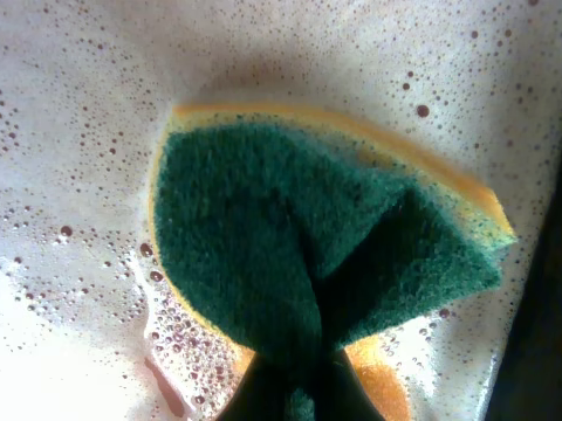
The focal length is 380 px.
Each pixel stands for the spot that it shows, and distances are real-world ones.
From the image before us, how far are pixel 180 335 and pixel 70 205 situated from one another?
41mm

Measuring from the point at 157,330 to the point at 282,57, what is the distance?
0.240 ft

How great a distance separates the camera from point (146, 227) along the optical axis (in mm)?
91

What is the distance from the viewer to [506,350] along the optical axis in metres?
0.100

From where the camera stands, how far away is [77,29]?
8.1 cm

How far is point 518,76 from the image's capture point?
0.276ft

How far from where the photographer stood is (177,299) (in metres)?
0.097

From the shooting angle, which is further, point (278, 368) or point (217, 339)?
point (217, 339)

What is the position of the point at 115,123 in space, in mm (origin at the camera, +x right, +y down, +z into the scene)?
(-36, -19, 86)

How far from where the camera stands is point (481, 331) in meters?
0.100

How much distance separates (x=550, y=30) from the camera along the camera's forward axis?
8.2cm

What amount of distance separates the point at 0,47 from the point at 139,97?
28 millimetres

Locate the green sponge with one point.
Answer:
[315, 246]

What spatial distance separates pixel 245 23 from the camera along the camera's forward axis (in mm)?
82

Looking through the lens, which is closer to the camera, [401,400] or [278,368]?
[278,368]

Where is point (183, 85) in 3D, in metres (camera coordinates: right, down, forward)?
(-0.021, -0.027, 0.085)

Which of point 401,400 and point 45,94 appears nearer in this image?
point 45,94

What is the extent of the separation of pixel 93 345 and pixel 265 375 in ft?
0.177
